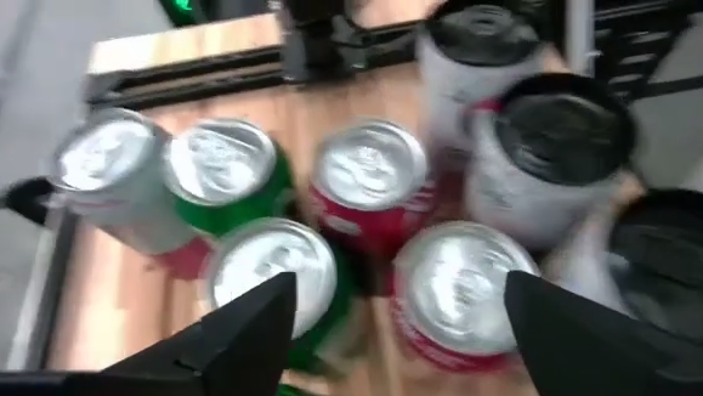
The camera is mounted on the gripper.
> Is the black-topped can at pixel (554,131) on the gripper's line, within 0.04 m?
no
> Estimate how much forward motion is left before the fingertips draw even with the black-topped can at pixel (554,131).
5.8 cm
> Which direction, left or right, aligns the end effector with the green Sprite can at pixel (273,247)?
left
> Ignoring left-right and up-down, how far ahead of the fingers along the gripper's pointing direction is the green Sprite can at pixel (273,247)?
6.0 cm
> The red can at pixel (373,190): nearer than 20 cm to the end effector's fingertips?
yes
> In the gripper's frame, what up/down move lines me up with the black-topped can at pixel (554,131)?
up: 3.6 cm
